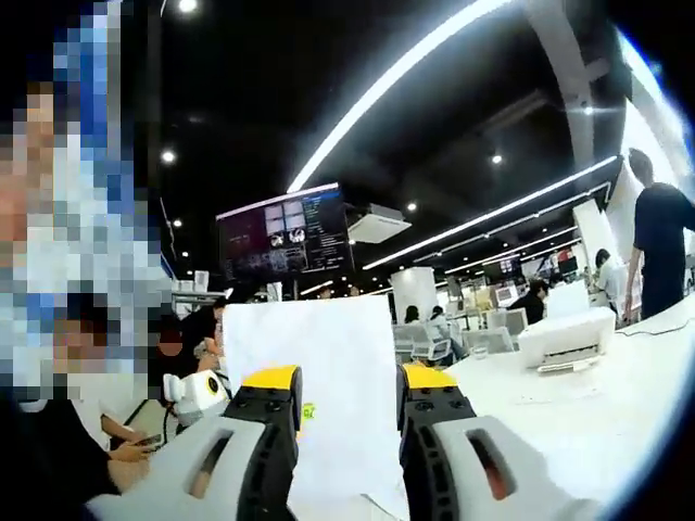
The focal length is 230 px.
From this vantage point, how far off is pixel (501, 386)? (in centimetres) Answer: I'd estimate 54.7 cm.
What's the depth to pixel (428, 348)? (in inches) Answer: That's 114.8 in.
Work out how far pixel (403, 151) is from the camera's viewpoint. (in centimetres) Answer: It's 243.9 cm away.
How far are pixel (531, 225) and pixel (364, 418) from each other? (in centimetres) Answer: About 621.8 cm apart.
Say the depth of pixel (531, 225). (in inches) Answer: Close to 169.3 in.
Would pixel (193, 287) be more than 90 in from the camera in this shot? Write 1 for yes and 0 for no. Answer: 1
